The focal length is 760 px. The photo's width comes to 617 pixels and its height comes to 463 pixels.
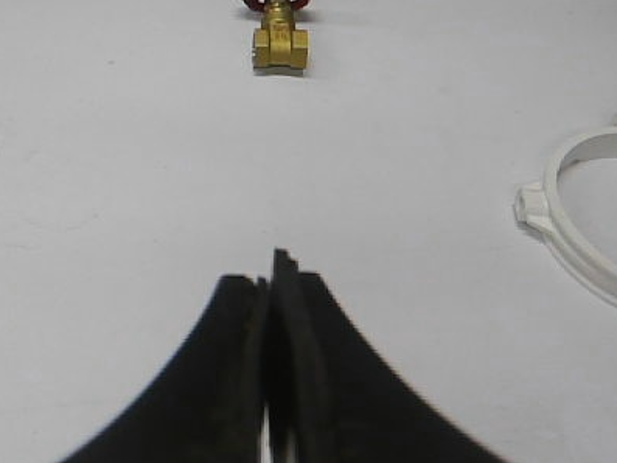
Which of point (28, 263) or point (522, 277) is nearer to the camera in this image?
point (28, 263)

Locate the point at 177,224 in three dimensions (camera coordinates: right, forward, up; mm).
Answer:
(-68, 396, 4)

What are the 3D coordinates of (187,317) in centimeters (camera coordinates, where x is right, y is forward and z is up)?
(-5.7, 36.4, -4.0)

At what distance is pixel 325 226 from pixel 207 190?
67 millimetres

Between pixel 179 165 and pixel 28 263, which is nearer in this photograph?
pixel 28 263

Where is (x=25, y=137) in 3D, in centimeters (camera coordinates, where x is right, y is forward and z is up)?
(-16.0, 42.1, 5.3)

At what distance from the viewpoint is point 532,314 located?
1.269 ft

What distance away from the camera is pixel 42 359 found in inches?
13.42

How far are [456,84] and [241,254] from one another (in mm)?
196

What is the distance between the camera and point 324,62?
0.491 meters

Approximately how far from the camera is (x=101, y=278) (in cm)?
37.0

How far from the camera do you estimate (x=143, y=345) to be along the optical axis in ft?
1.151

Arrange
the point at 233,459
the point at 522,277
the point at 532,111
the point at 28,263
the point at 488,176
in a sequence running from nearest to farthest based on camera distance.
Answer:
1. the point at 233,459
2. the point at 28,263
3. the point at 522,277
4. the point at 488,176
5. the point at 532,111

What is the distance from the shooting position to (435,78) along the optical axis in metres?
0.493

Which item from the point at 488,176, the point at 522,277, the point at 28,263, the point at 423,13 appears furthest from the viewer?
the point at 423,13

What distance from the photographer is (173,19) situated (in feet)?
1.648

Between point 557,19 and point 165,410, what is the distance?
53.4 centimetres

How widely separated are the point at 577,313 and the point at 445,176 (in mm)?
101

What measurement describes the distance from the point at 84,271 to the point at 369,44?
0.250 m

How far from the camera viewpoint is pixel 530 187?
42.2 centimetres

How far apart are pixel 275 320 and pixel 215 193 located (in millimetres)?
298

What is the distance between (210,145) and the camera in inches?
17.10

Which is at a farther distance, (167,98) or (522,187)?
(167,98)
